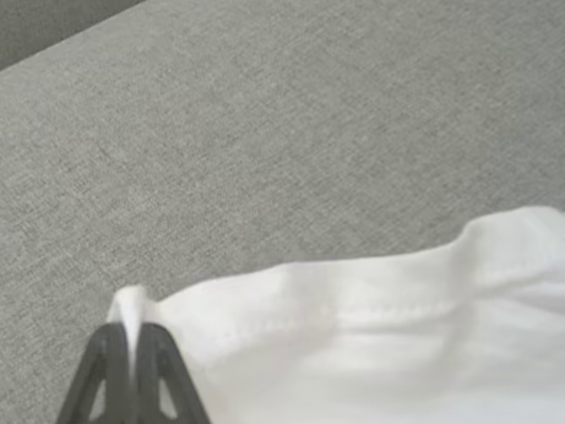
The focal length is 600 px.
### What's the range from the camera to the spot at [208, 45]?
20.8 cm

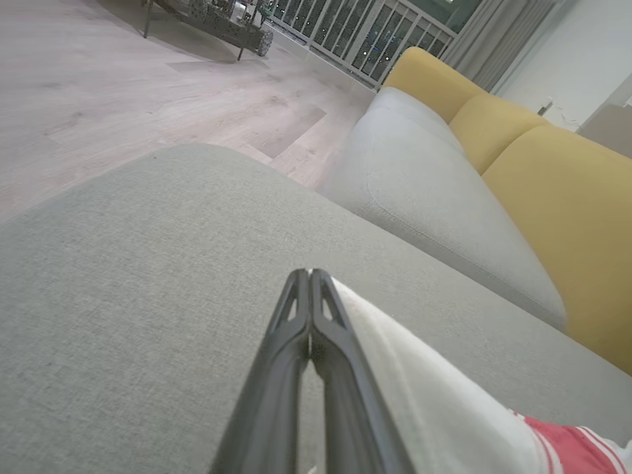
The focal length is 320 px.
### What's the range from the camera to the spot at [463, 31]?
319.2 cm

